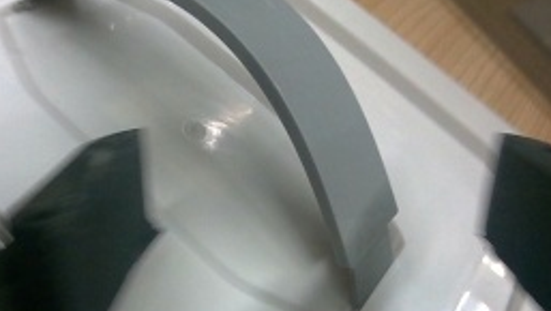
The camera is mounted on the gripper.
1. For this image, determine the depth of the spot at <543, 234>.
0.079 metres.
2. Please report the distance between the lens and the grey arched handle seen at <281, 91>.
0.088 metres.
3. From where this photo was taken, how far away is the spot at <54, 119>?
0.128 metres.
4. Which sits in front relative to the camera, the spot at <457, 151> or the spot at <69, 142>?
The spot at <69, 142>.
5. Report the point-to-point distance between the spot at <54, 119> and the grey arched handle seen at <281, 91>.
0.074 metres.
